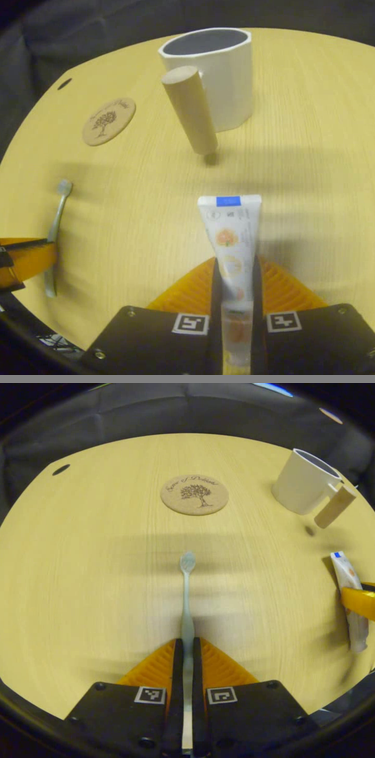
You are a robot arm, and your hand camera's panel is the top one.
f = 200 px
Of the spot at pixel column 231, row 112 and the toothpaste at column 231, row 240, the one sitting further away is the spot at pixel column 231, row 112.
Of the spot at pixel column 258, row 146 and the cup at column 216, row 86, the one sitting further away is the spot at pixel column 258, row 146.
Of the spot at pixel column 141, row 130 and the spot at pixel column 225, row 273, the one sitting further away is the spot at pixel column 141, row 130.
Of the spot at pixel column 296, row 276 and the spot at pixel column 133, row 64, the one sitting further away is the spot at pixel column 133, row 64.
The distance from the camera to the spot at pixel column 323, row 176 is 14.2 centimetres.
Going straight from the spot at pixel column 225, row 273 to the cup at column 216, row 86 covers 16.0 centimetres.
